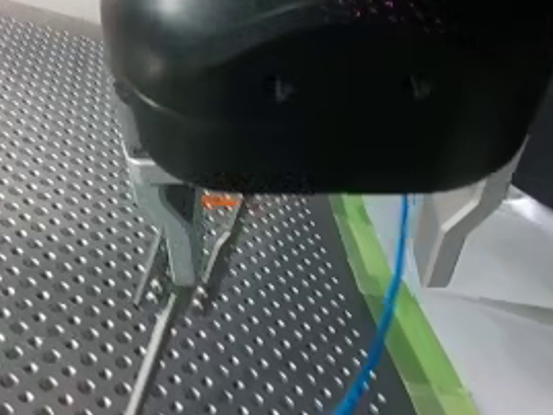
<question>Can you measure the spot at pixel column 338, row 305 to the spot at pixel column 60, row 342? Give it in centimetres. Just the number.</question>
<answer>21.3</answer>
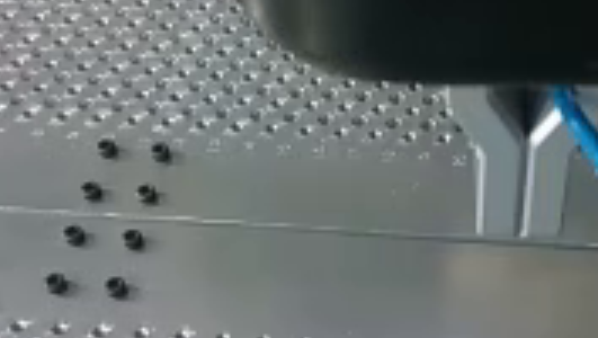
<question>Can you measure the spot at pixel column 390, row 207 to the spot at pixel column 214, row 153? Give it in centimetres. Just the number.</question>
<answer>10.7</answer>
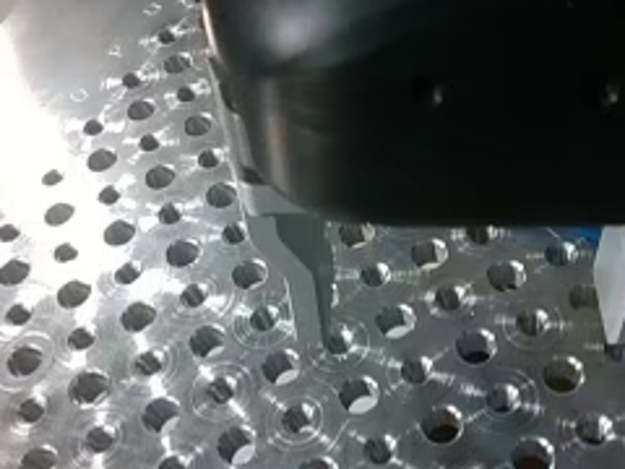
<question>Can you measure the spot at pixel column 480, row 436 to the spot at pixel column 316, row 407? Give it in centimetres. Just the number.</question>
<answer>3.7</answer>
